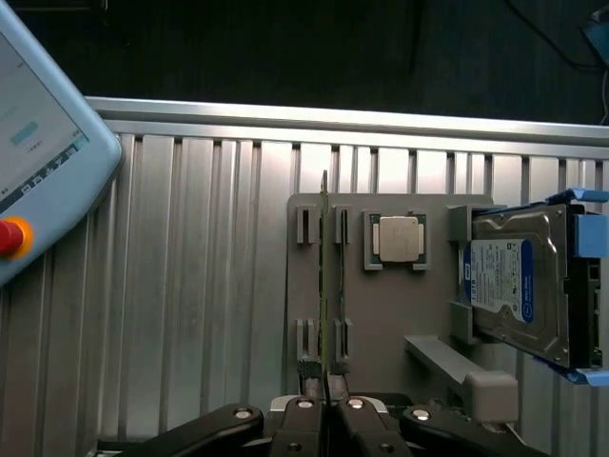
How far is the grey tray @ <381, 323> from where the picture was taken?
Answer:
36.9 cm.
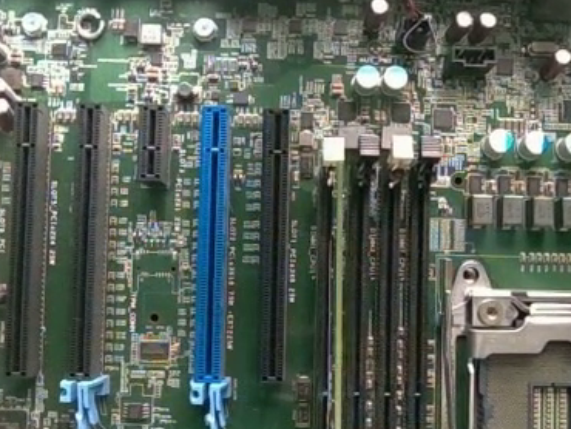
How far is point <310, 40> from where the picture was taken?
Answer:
21.9 cm.
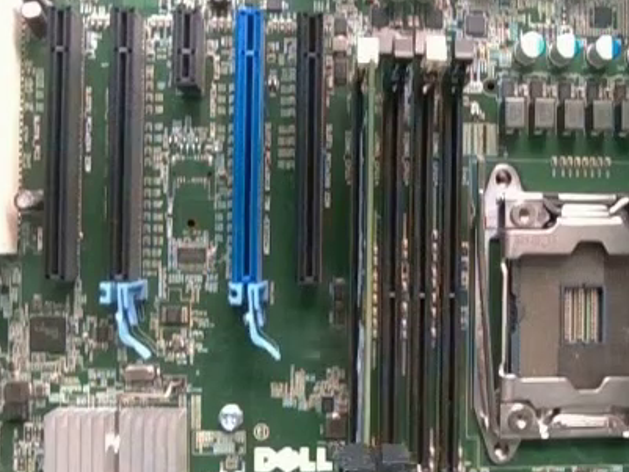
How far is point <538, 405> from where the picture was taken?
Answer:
21.0 cm.
